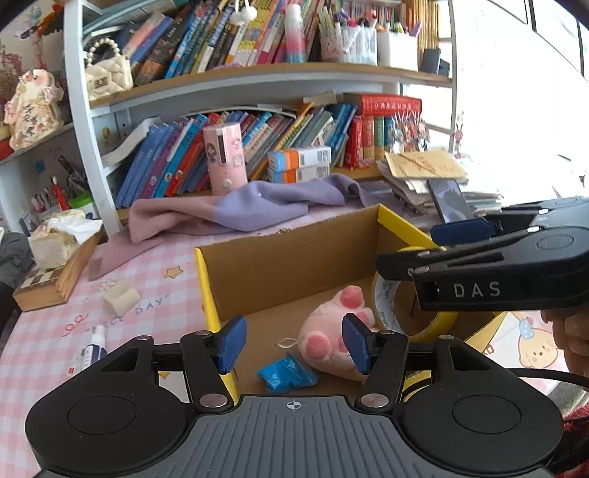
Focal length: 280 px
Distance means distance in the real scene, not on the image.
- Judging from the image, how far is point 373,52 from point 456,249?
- 23.7 in
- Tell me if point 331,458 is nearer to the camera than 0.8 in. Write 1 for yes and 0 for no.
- 0
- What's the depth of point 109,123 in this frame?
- 23.3 in
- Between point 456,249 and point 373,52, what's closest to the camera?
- Point 456,249
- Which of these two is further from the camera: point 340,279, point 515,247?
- Point 340,279
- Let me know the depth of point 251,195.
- 21.1 in
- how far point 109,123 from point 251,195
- 20.6 in
